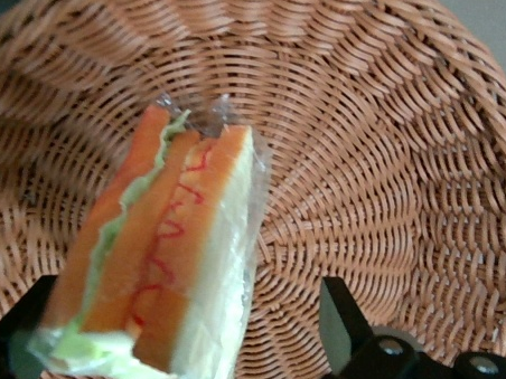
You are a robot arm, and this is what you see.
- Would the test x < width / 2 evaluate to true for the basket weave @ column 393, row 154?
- No.
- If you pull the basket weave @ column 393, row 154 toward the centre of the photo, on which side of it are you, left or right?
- Left.
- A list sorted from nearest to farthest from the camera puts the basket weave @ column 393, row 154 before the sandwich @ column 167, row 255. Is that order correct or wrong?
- Wrong.
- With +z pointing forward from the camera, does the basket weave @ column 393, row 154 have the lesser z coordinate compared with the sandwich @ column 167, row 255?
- No.
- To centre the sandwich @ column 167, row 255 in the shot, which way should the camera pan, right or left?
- Left.
